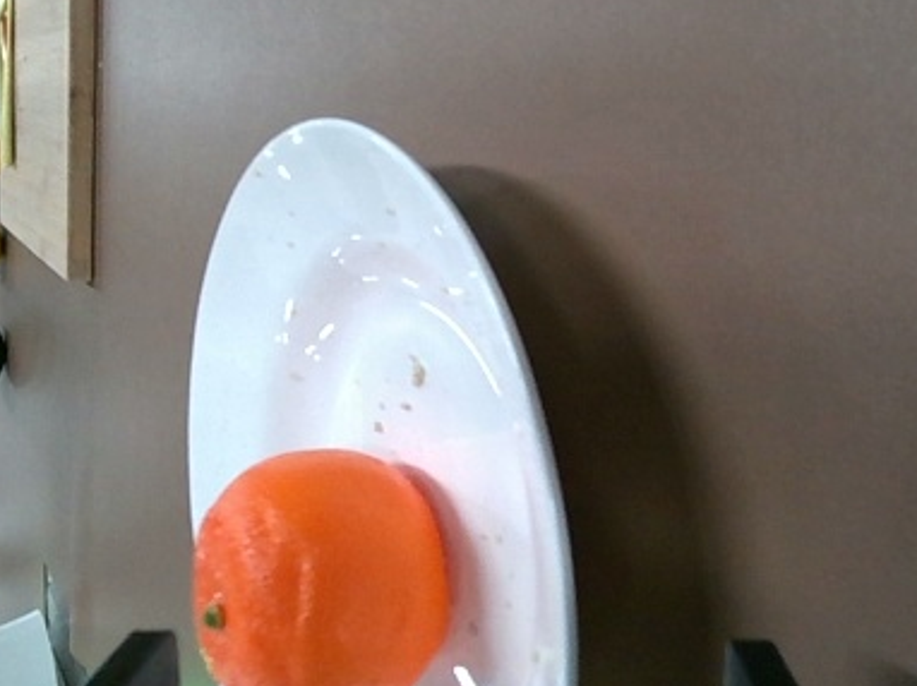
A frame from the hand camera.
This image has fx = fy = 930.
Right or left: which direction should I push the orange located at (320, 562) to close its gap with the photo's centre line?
Right
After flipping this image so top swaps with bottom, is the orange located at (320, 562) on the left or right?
Left
